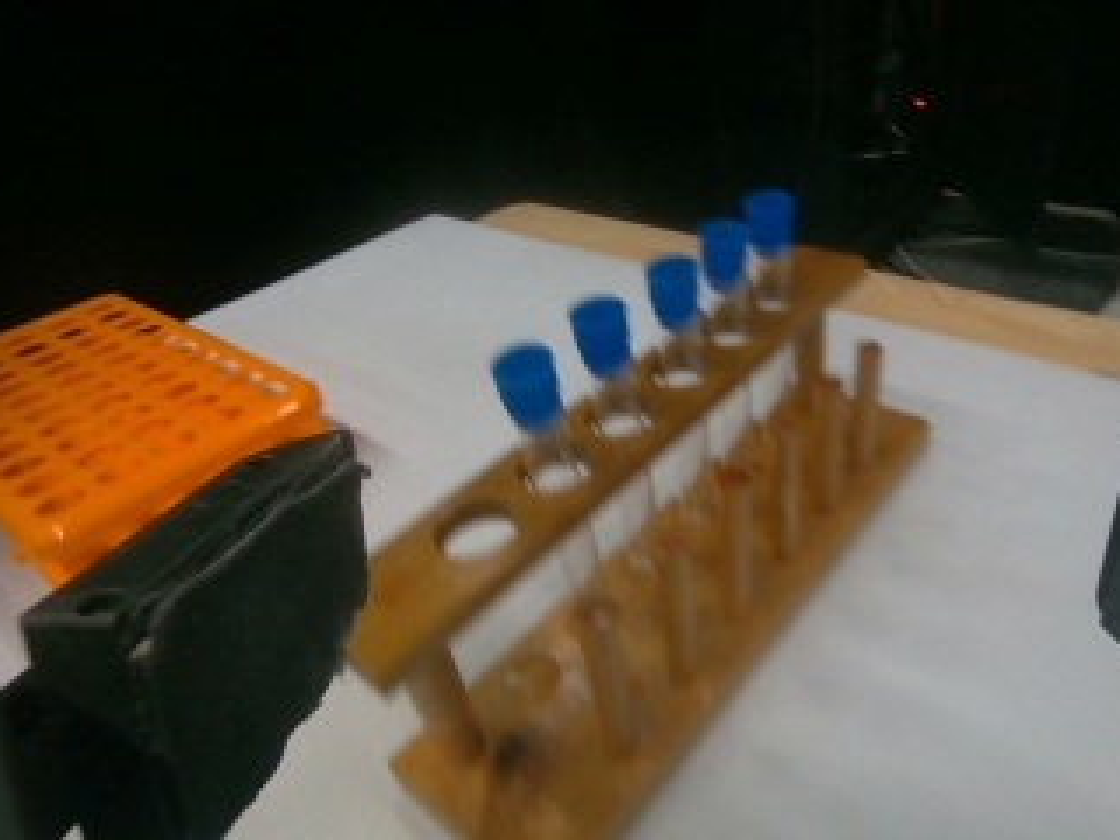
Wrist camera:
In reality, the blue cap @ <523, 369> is 1.4 centimeters wide.
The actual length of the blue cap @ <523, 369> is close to 2.2 centimeters.
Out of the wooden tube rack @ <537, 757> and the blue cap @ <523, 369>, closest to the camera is the blue cap.
